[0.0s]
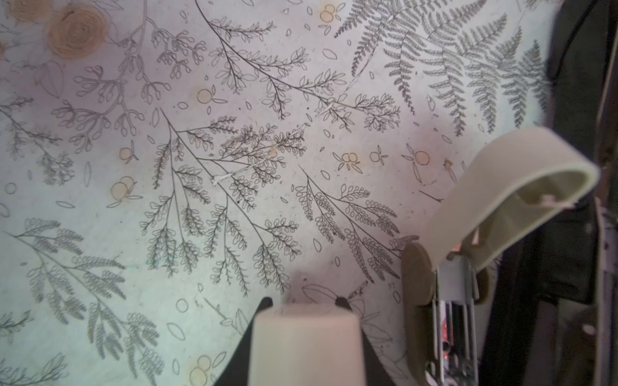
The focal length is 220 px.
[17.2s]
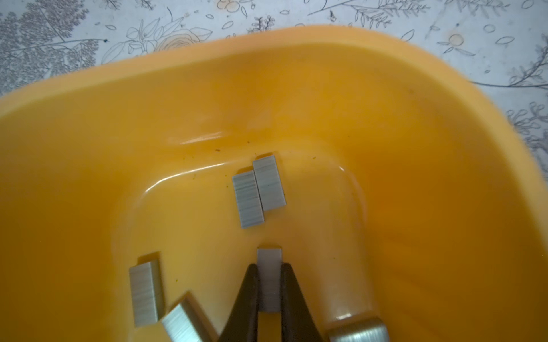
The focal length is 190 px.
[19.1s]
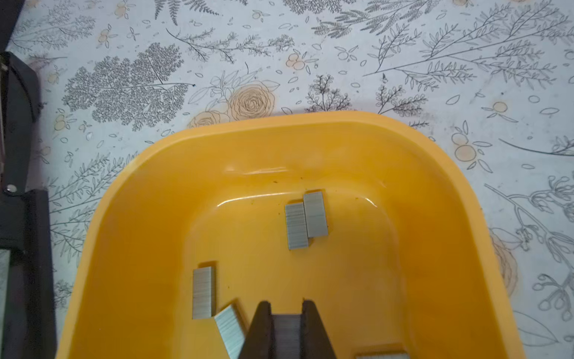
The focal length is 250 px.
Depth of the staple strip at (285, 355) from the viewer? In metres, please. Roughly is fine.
Looks like 0.08 m.
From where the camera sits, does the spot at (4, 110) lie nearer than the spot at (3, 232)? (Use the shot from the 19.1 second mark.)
No
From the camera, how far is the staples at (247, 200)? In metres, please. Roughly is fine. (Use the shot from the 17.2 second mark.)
Around 0.10 m.
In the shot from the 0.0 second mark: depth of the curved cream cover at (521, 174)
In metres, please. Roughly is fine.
Its depth is about 0.06 m.
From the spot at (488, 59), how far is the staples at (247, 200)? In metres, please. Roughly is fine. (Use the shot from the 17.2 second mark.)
About 0.17 m, straight-line.
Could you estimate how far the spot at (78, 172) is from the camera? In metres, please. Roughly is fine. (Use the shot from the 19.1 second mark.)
0.21 m or so.
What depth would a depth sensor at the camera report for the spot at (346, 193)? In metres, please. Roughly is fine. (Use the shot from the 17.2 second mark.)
Its depth is about 0.10 m.
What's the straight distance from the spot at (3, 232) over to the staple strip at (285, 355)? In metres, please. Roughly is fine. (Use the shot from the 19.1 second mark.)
Estimated: 0.21 m.
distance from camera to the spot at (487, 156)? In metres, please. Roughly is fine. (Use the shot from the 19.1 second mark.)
Roughly 0.16 m.
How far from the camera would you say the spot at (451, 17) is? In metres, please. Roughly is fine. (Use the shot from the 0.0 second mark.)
Estimated at 0.14 m.
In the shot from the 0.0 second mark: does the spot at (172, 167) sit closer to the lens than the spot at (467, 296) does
No
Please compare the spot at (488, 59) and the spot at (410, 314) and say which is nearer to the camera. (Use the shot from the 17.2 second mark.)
The spot at (410, 314), it seems.
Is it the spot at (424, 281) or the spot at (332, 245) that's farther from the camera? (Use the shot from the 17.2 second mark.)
The spot at (332, 245), I'd say.
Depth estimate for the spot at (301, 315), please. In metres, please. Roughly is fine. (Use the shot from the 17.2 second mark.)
Around 0.06 m.
